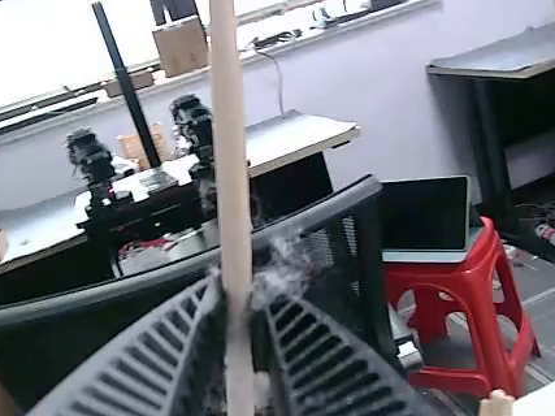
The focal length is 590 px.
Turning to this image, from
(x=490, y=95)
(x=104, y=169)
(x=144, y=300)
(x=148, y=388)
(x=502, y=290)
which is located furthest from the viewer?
(x=490, y=95)

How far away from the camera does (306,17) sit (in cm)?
211.9

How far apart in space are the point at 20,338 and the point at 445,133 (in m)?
1.91

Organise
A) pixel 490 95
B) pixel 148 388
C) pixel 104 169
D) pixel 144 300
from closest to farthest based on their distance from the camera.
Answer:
pixel 148 388, pixel 144 300, pixel 104 169, pixel 490 95

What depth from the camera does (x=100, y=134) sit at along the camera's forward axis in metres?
1.87

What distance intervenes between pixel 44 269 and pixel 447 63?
1502 millimetres

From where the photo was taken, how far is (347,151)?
6.989ft

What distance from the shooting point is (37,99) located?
1980mm

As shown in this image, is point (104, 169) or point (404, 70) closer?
point (104, 169)

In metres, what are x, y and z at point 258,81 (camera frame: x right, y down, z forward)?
(-0.067, -0.434, 1.985)

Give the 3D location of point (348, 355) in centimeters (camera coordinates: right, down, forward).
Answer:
(1.2, 2.5, 10.1)

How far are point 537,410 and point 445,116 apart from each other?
1822 millimetres

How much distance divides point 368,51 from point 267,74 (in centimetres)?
38.3

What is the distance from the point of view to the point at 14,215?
5.962 feet

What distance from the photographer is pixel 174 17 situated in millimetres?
1995

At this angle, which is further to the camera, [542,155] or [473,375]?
[542,155]

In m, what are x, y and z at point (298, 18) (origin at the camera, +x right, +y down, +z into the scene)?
(0.076, -0.691, 2.116)

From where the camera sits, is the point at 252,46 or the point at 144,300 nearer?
the point at 144,300

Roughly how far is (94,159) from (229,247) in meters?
1.05

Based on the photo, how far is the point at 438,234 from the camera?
139.7cm

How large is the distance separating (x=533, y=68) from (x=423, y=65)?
18.84 inches

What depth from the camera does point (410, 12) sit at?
2.08 meters

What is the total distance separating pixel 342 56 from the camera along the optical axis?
2.05 meters
